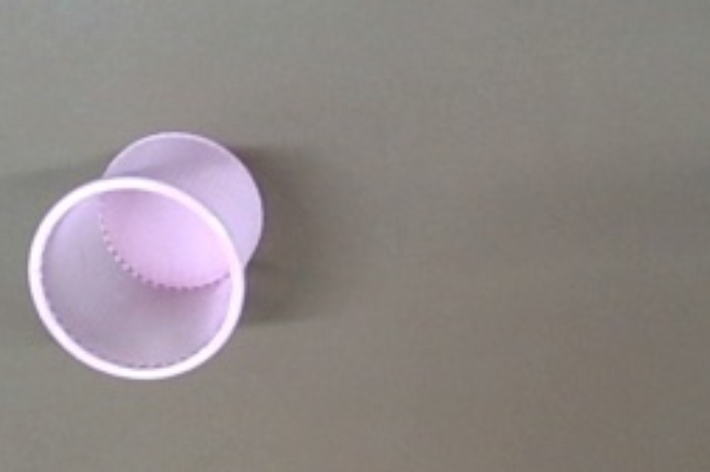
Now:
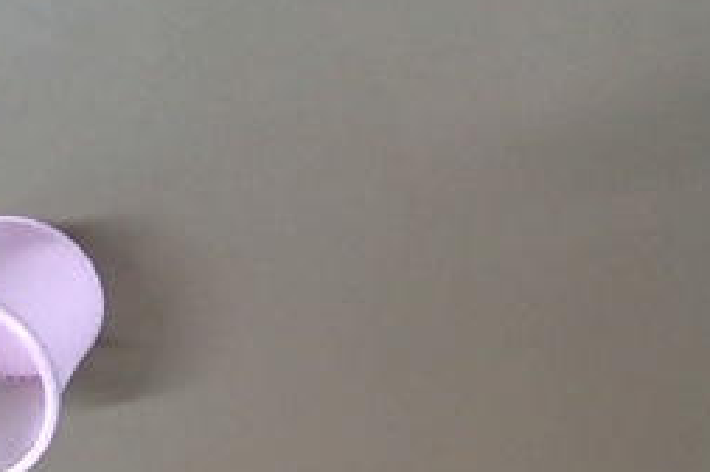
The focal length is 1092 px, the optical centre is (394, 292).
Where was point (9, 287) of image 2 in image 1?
[205, 195]
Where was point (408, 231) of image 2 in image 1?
[554, 196]
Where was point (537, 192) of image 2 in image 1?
[678, 174]
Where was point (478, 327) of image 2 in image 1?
[603, 294]
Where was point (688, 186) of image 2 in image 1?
out of view
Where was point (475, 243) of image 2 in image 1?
[614, 214]
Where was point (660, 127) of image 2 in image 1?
out of view
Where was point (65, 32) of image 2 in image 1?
out of view
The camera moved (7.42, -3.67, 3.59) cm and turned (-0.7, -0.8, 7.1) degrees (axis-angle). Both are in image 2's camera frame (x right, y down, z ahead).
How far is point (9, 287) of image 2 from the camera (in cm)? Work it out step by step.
Match in image 1: (205, 195)
Lens distortion: small
Without the rotation = (205, 195) rotated by (0.7, 0.8, -7.1) degrees = (209, 205)
Parallax in x = 209 − 9 = 200 px
Pixels from centre = 209 − 394 = -185 px
Depth = (focal length × move right − pixels from centre × move ahead) ÷ parallax = (1092 × 7.42 − (-185) × 3.59) ÷ 200 = (8102.64 − (-664.15)) ÷ 200 = 8766.79 ÷ 200 = 43.8 cm
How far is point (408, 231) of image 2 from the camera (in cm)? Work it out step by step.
Match in image 1: (554, 196)
Lens distortion: small
Without the rotation = (554, 196) rotated by (0.7, 0.8, -7.1) degrees = (556, 162)
Parallax in x = 556 − 408 = 148 px
Pixels from centre = 556 − 394 = 162 px
Depth = (focal length × move right − pixels from centre × move ahead) ÷ parallax = (1092 × 7.42 − 162 × 3.59) ÷ 148 = (8102.64 − 581.58) ÷ 148 = 7521.06 ÷ 148 = 50.8 cm
